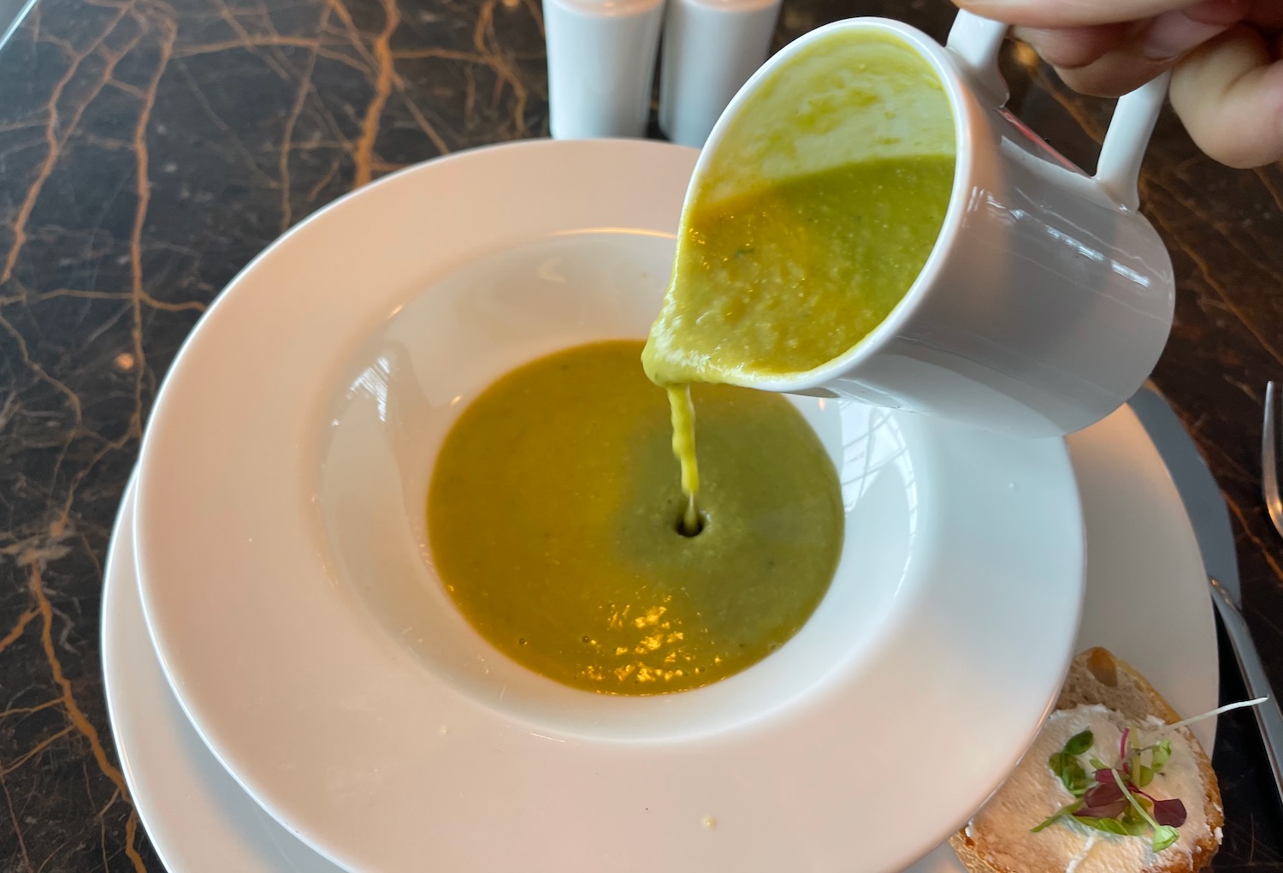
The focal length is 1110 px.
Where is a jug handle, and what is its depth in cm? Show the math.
Position in the image: (1121, 127)
Edges: (952, 30), (1142, 153)
Size in pixels = sqrt((1142 - 952)^2 + (153 - 30)^2) = 226 px
Actual size: about 4.2 cm
Distance = focal length * actual size / size in pixels = 1110 * 4.2 / 226 = 20.6 cm
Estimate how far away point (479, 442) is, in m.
0.336
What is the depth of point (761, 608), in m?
0.305
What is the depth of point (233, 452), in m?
0.266
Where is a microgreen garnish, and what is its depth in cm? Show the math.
Position in the image: (1124, 782)
Edges: (1031, 828), (1262, 700)
Size in pixels = sqrt((1262 - 1031)^2 + (828 - 700)^2) = 264 px
Actual size: about 5.9 cm
Distance = focal length * actual size / size in pixels = 1110 * 5.9 / 264 = 24.8 cm
